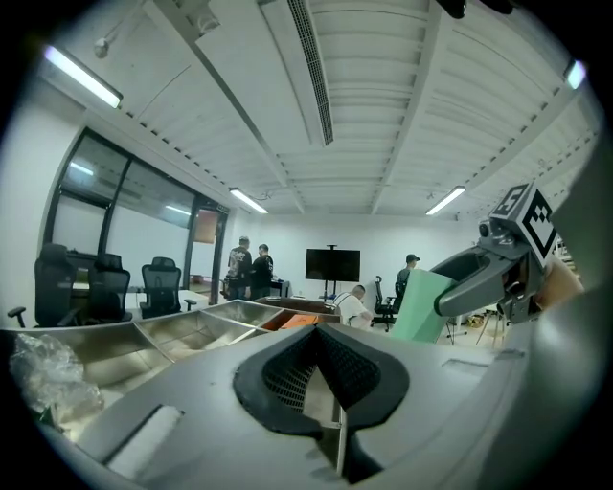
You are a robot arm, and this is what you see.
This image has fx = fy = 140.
Of the surface at (294, 218) and the surface at (211, 189), is the latter farther from the camera? Yes or no?
No

what is distance of the surface at (306, 249) to the camera
Round it. Write numbers in words.
Twelve feet

Is the surface at (211, 263) further back in the scene than the green container at (421, 306)? Yes or no?
Yes

how far away is the surface at (213, 234) from the green container at (421, 306)
Round it. Write numbers in words.
Thirteen feet

Find the depth of the surface at (203, 170). Round it. Write numbers in words.
Seven feet

For this image, determine the depth of the surface at (249, 222). Round it. Write numbers in words.
Thirteen feet

Need depth of the surface at (213, 234) from the camera. Round it. Write numbers in words.
Eleven feet

